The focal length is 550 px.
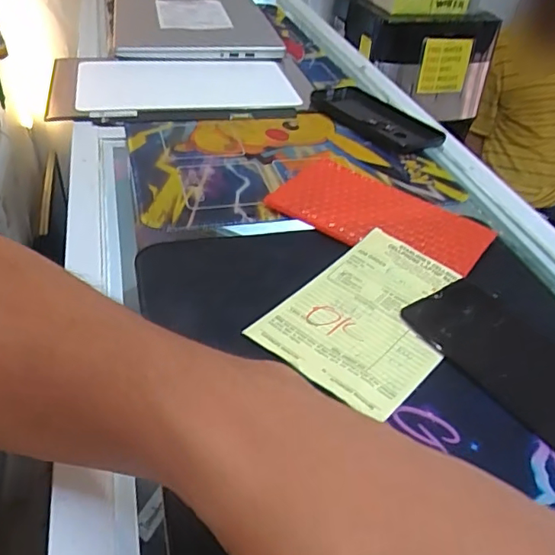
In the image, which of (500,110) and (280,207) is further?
(500,110)

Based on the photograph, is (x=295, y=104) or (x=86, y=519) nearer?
(x=86, y=519)

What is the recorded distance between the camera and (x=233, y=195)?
48.4 cm

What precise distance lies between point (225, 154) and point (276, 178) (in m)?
0.07

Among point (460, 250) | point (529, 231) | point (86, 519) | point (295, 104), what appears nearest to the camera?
point (86, 519)

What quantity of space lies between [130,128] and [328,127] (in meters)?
0.21

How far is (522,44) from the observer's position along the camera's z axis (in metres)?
1.50

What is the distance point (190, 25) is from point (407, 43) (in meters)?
0.57

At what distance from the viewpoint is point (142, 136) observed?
552 millimetres

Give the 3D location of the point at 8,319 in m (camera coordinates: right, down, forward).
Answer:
(-0.100, 0.016, 0.202)

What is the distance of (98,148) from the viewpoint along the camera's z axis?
0.54 metres

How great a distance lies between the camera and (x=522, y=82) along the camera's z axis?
1573 millimetres

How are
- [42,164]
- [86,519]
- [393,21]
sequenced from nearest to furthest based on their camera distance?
[86,519], [393,21], [42,164]

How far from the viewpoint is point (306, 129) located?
604 mm

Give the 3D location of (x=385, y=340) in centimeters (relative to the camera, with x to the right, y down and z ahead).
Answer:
(7.1, 4.1, 35.9)

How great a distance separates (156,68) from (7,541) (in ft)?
3.64

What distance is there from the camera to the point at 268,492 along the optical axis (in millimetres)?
140

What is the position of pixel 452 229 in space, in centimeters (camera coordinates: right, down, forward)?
(14.4, -4.0, 45.0)

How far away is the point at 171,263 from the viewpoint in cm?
41.5

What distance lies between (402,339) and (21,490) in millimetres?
1228

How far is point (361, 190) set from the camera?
48.4cm

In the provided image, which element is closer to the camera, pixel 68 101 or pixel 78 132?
pixel 78 132

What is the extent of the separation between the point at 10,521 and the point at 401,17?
4.676 ft
